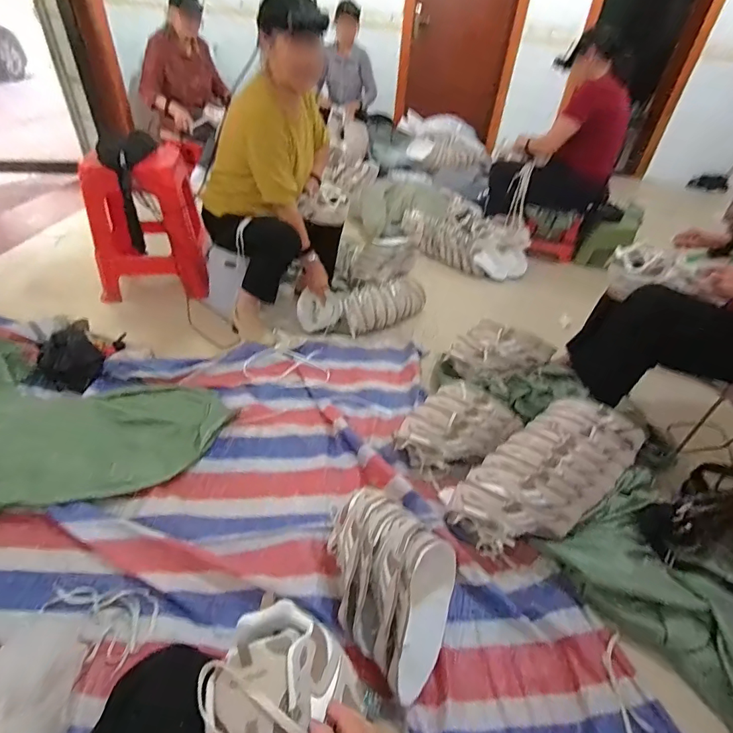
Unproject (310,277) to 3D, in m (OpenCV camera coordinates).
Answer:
(-0.192, -0.306, 1.420)

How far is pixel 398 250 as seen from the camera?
1.56 metres

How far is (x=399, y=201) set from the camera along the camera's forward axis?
2130mm

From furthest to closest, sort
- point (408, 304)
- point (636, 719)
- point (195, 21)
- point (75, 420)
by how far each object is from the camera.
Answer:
point (195, 21) > point (408, 304) > point (75, 420) > point (636, 719)

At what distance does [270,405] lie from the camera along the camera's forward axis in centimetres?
119.7

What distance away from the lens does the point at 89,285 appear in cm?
174.6

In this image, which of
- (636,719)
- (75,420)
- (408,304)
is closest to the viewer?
(636,719)

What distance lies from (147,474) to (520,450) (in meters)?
0.88

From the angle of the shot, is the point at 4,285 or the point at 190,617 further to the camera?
the point at 4,285

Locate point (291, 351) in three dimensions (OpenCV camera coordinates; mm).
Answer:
(-248, -49, 1366)

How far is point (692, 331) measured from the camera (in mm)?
1385

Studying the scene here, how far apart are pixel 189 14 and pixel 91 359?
5.989ft

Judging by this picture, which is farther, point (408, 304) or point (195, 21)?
point (195, 21)

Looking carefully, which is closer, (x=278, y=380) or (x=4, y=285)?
(x=278, y=380)

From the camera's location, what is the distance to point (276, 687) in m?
0.39

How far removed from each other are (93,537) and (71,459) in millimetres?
186

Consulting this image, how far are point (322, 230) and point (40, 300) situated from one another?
1166 millimetres

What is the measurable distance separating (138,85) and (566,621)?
2964 millimetres

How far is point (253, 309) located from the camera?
1.43 meters

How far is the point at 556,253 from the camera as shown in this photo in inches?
81.67

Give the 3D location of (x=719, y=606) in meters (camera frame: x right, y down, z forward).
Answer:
(0.705, 0.479, 0.827)

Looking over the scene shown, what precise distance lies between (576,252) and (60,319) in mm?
2193

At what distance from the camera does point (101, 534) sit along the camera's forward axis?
858mm
